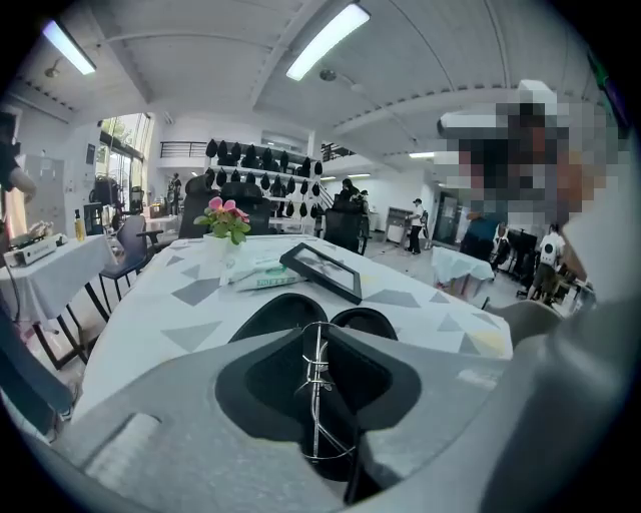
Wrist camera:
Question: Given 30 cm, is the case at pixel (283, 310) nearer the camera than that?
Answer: yes

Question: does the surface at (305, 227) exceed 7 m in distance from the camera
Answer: no

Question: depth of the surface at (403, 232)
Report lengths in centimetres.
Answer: Approximately 486.5 cm.

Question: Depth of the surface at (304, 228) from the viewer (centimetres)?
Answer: The surface at (304, 228) sits about 331.5 cm away.

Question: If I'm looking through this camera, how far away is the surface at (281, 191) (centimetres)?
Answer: It's roughly 254.2 cm from the lens.

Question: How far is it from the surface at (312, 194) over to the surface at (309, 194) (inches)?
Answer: The distance is about 2.3 in.

